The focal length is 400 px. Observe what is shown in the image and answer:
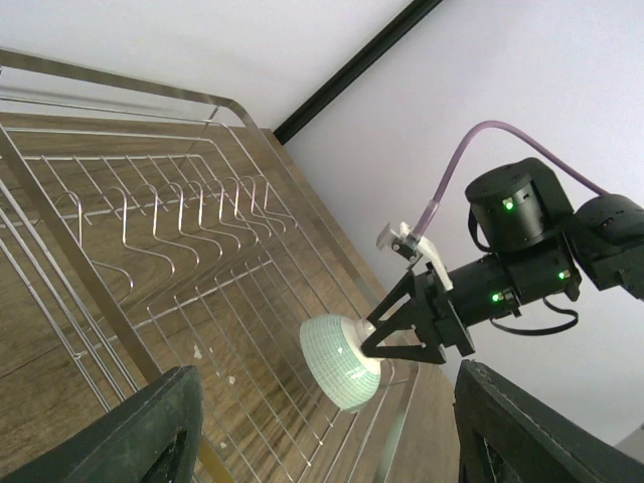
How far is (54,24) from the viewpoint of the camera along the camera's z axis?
0.320 meters

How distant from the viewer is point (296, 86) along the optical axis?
0.728 m

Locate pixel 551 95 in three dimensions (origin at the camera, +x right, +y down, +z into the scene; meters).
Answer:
(0.403, -0.267, 0.696)

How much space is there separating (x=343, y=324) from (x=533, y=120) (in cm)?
56.3

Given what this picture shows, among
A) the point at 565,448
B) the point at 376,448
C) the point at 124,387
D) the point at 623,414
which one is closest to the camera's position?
the point at 565,448

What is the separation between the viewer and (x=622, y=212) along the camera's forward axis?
0.329 m

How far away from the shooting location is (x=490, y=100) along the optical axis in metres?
0.732

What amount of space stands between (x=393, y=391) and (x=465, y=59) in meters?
0.608

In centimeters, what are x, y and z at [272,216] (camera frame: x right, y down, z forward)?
(-8.7, -4.5, 63.4)

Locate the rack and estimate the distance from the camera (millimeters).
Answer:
(150, 231), 419 millimeters

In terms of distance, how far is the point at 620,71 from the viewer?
0.654 metres

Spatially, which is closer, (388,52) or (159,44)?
(159,44)

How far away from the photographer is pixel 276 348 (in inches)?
18.42

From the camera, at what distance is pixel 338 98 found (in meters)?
0.831

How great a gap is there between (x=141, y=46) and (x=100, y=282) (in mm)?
295

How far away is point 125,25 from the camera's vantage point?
365 mm

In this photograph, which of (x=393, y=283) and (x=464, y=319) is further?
(x=393, y=283)

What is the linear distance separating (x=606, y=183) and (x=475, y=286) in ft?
1.676
